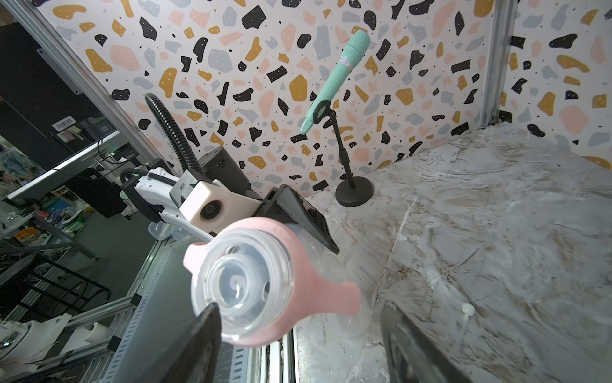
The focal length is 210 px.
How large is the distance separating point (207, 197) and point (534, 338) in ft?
1.589

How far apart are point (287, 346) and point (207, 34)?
69.2 centimetres

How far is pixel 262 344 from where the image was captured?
4.01 inches

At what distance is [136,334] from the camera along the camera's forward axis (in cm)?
59.2

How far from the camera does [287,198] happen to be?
0.734ft

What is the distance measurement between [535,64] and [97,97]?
1106 millimetres

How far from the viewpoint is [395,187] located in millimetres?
622

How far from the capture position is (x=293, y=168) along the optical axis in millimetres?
755

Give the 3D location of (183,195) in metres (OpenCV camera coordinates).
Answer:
(-0.099, 0.004, 0.179)

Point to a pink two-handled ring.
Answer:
(311, 288)

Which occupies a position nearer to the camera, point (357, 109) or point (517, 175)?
point (517, 175)

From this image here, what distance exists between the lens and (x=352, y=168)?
0.776 metres

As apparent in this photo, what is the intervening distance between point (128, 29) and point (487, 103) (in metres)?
1.011

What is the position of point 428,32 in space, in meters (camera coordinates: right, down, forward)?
(0.338, -0.392, 0.568)

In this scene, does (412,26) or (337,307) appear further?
(412,26)

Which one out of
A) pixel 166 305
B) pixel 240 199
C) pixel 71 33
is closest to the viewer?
pixel 240 199

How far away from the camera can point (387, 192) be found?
24.47 inches

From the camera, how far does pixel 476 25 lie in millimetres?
564
